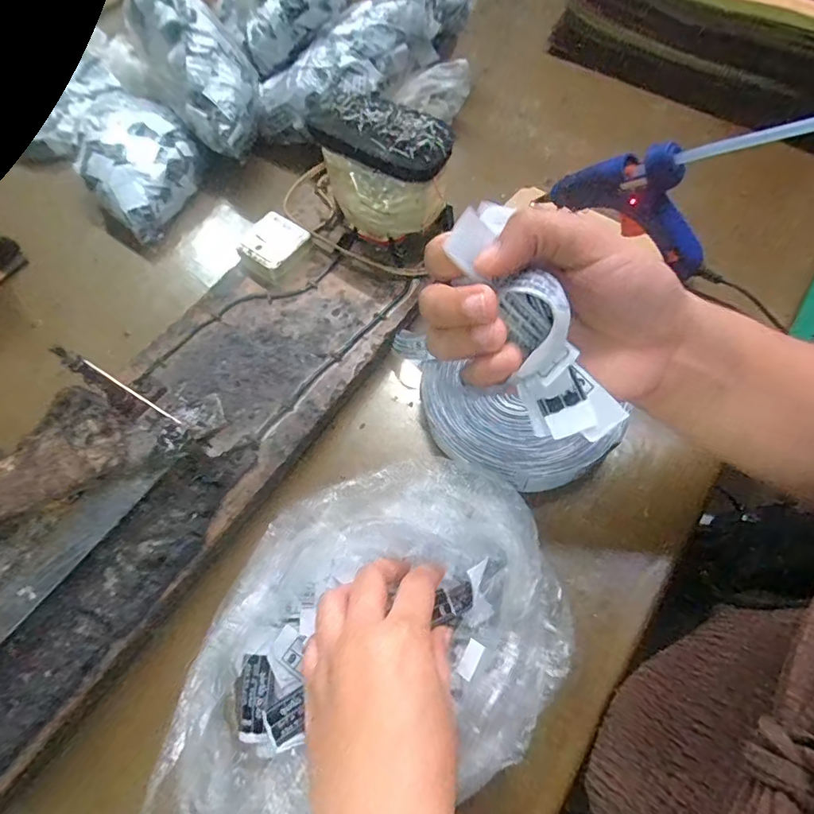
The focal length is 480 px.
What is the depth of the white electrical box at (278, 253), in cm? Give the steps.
Opposite edges: (297, 225), (249, 273)
Real size ≈ 5.5 cm
Apparent size = sqrt((297 - 249)^2 + (273 - 225)^2) = 68 px
Distance = focal length * real size / apparent size = 480 * 5.5 / 68 = 38.8 cm
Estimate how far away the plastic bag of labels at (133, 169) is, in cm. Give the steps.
Opposite edges: (88, 109), (186, 205)
Real size ≈ 13.2 cm
Apparent size = sqrt((186 - 88)^2 + (205 - 109)^2) = 137 px
Distance = focal length * real size / apparent size = 480 * 13.2 / 137 = 46.2 cm
